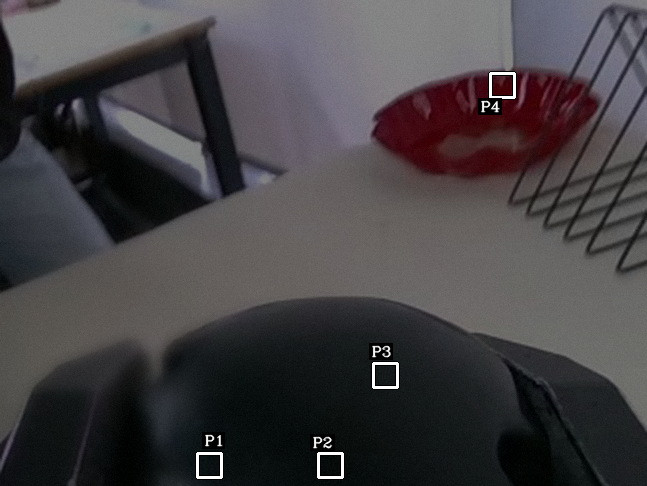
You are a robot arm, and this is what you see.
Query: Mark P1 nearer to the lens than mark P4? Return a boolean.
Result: true
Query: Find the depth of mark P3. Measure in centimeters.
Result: 7.3 centimetres from the camera.
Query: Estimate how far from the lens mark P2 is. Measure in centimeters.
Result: Maybe 6.5 centimetres.
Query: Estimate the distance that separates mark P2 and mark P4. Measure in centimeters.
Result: They're about 90.3 centimetres apart.
